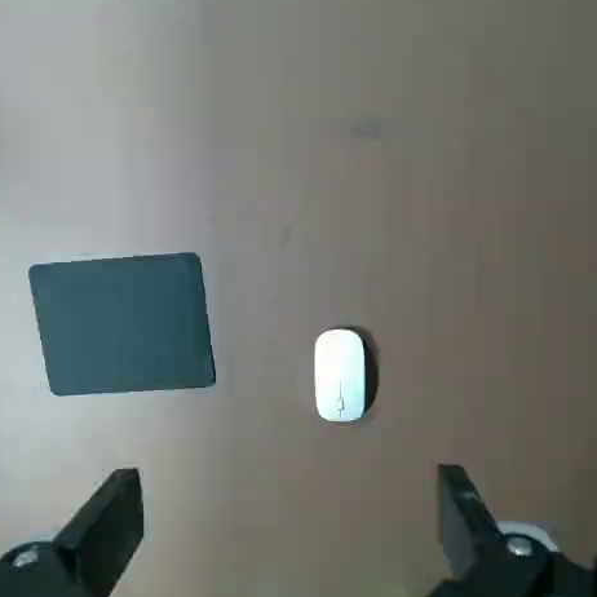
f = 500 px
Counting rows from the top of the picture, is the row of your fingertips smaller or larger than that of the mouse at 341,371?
larger

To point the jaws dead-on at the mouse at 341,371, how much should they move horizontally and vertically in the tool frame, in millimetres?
right by 31 mm, then down by 82 mm

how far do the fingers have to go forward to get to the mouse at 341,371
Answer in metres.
0.416 m

